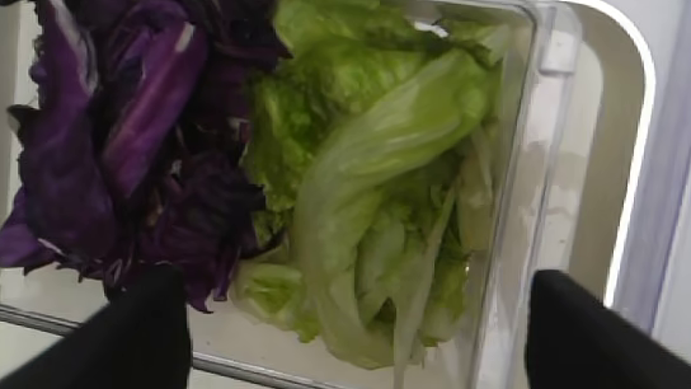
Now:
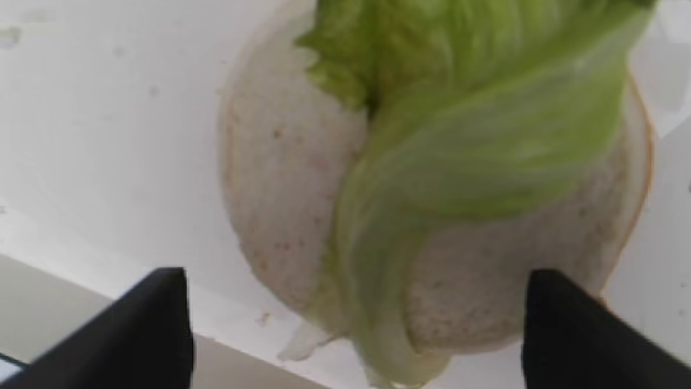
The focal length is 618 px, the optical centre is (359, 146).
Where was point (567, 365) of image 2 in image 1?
on the gripper
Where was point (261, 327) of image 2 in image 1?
out of view
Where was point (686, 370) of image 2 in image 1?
on the gripper
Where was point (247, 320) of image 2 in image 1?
out of view
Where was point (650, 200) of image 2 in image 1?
out of view
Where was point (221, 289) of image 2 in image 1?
out of view
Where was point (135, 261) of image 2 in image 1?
out of view
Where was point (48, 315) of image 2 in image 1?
out of view
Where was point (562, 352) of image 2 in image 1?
on the gripper
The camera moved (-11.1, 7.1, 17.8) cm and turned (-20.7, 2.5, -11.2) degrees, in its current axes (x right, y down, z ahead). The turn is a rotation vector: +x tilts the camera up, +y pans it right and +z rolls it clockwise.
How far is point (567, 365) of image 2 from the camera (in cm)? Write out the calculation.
Same point in image 1: it moves with the camera, so can't triangulate
Depth by eye: about 9.8 cm
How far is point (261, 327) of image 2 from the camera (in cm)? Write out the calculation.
Same point in image 1: out of view, so can't triangulate
Depth by eye: about 18.0 cm
